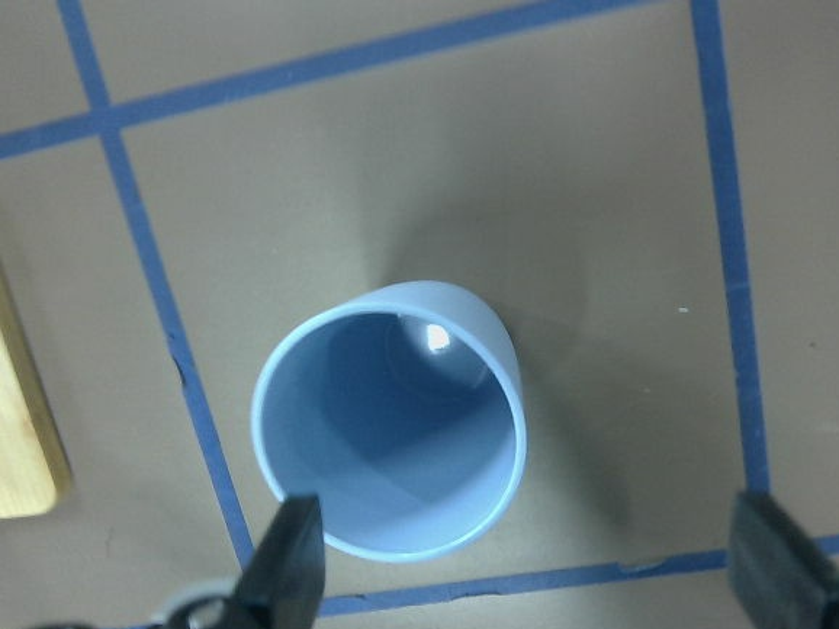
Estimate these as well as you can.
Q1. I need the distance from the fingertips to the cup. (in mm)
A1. 125

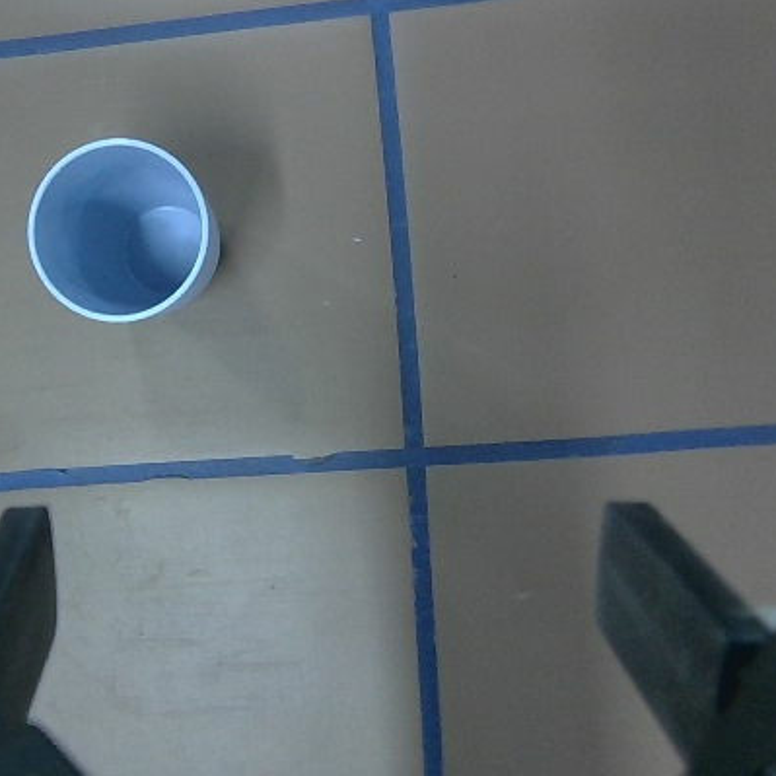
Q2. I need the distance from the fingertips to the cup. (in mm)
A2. 343

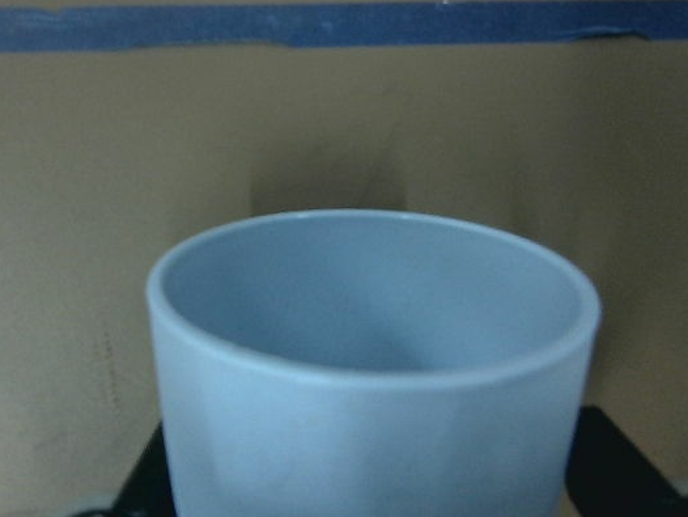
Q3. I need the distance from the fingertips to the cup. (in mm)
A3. 24

